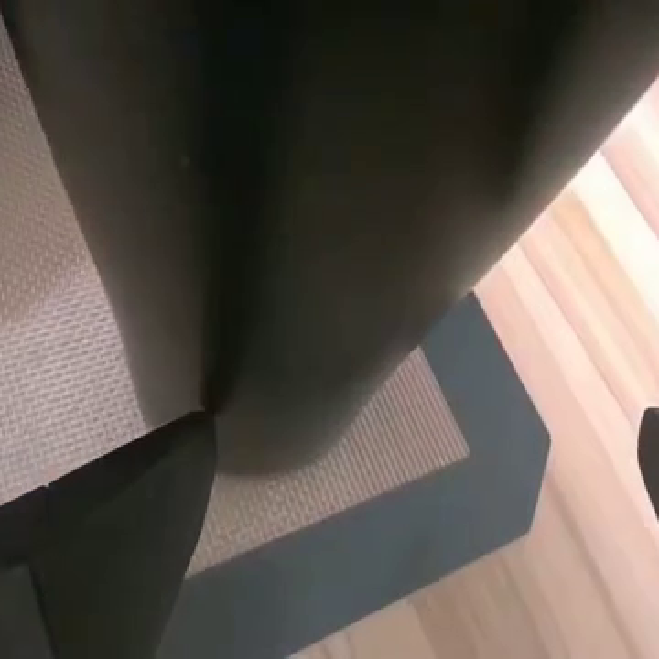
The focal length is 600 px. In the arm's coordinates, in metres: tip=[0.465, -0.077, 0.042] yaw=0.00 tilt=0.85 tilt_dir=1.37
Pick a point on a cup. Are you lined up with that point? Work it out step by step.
Cup: at (326, 218)
Going straight down, the gripper lands at: (373, 493)
Offset right in the image ≈ -0.028 m
Offset up in the image ≈ 0.003 m
Image right, in the arm's axes = (cos(yaw), sin(yaw)) = (cos(0.00), sin(0.00)) = (1.000, 0.000)
Image up, in the arm's axes = (-sin(yaw), cos(yaw)) = (0.000, 1.000)
Move = offset right × image right + offset up × image up = -0.028 × (1.000, 0.000) + 0.003 × (0.000, 1.000) = (-0.028, 0.003) m
Target = tip + move = (0.465, -0.077) + (-0.028, 0.003) = (0.437, -0.074) m
Length of the move = √((-0.028)² + 0.003²) = 0.028 m
Lined up (within 0.02 m)? 0.028 ≥ 0.02, so no
